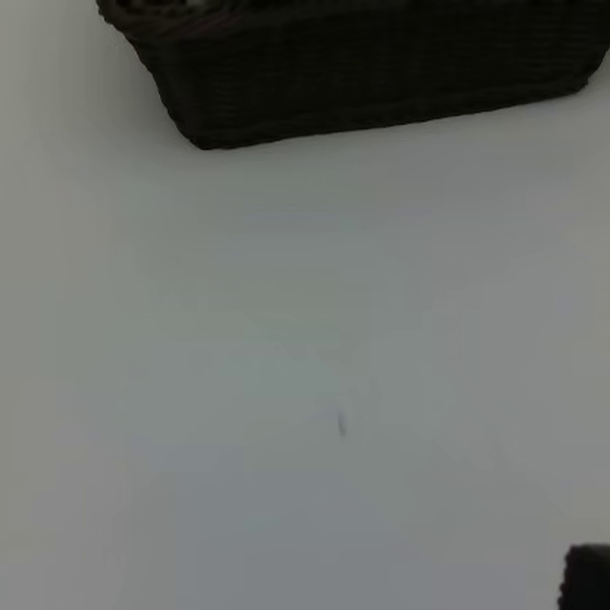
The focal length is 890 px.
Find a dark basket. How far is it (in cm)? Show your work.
Pixel: (363, 74)
Edges: (152, 74), (593, 74)
Apparent span = 593 - 152 = 441 px
Physical span ≈ 24.1 cm
Distance = focal length × physical span / apparent span = 890 × 24.1 / 441 = 48.6 cm
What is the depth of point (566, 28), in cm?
46.1
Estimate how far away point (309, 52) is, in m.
0.451
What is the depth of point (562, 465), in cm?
39.0
